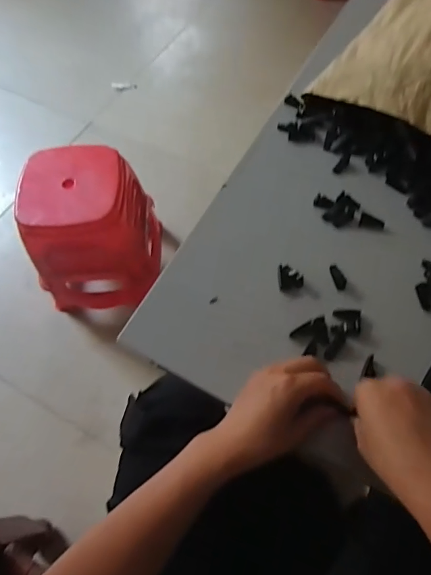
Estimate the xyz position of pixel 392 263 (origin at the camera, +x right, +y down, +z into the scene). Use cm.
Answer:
(20.8, -3.1, 49.3)

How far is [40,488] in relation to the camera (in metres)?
0.918

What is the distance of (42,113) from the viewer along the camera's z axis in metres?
1.856

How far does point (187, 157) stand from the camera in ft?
5.751

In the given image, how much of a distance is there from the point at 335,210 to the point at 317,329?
0.531 ft

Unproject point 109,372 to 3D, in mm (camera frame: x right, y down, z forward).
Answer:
(-258, 200, 1032)

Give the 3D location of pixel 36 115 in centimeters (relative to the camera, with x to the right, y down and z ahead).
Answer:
(-80.1, -77.6, 183.5)

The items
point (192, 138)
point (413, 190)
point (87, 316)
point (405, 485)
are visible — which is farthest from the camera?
point (192, 138)

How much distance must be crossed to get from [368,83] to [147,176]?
1.289 meters

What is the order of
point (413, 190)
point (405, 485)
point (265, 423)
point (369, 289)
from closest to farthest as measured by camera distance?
1. point (405, 485)
2. point (265, 423)
3. point (369, 289)
4. point (413, 190)

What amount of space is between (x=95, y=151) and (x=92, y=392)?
0.555m

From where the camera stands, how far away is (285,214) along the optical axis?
53.1 cm

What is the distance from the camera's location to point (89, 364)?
1024 mm

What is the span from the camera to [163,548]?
355mm

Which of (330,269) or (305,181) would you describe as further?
(305,181)

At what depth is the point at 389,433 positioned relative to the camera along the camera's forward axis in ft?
1.080

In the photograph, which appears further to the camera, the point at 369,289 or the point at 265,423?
the point at 369,289

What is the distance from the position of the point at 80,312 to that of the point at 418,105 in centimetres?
88.5

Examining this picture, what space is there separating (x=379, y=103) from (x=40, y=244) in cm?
66.1

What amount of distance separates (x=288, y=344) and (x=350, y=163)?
0.280 m

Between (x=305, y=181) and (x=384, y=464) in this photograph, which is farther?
(x=305, y=181)

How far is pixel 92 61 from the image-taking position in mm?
1930

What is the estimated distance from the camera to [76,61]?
6.247 feet
